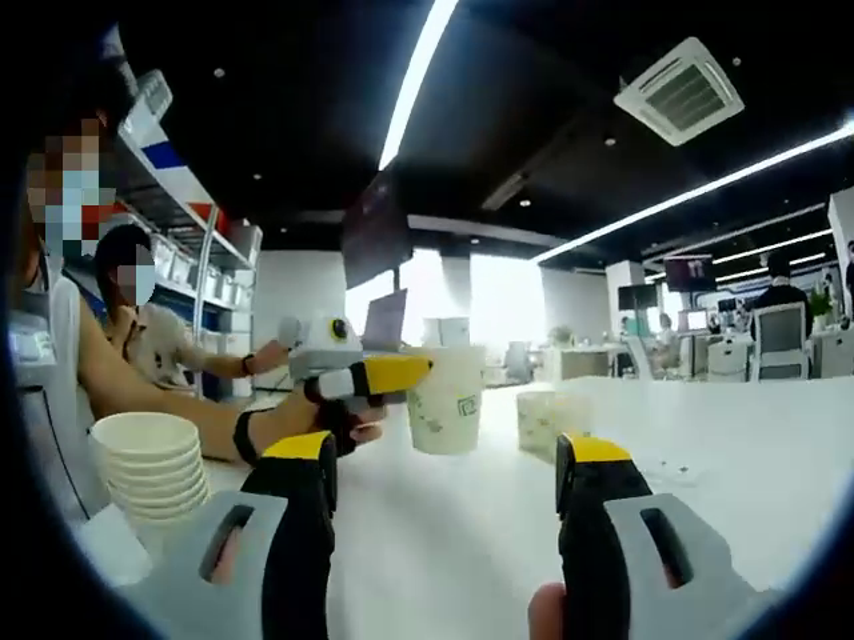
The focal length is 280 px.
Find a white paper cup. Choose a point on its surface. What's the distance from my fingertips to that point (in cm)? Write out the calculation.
Where the fingertips would meet: pixel (466, 424), depth ≈ 12.8 cm
White paper cup: pixel (443, 406), depth ≈ 21.2 cm
Forward = object depth - fingertip depth = 21.2 - 12.8 = 8.4 cm
Right of the fingertips ≈ -1.1 cm
Down from the fingertips ≈ 2.0 cm
Distance = √(forward² + right² + down²) = √(8.4² + (-1.1)² + 2.0²) = 8.7 cm
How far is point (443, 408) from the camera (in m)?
0.212
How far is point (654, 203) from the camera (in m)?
3.311
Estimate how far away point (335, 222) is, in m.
3.931
